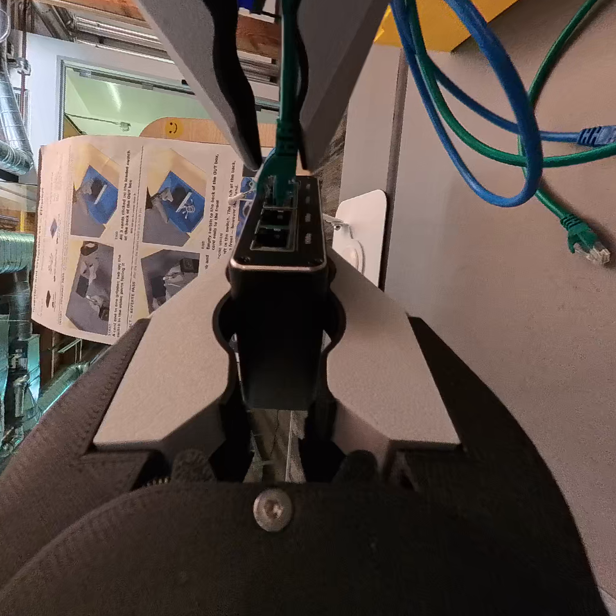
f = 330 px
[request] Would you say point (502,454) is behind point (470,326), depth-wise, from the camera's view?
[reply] No.
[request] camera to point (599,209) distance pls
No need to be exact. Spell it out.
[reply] Nine inches.
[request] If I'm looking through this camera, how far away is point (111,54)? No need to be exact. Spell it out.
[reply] One hundred twenty-five inches.
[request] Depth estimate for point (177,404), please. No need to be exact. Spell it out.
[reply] Three inches.
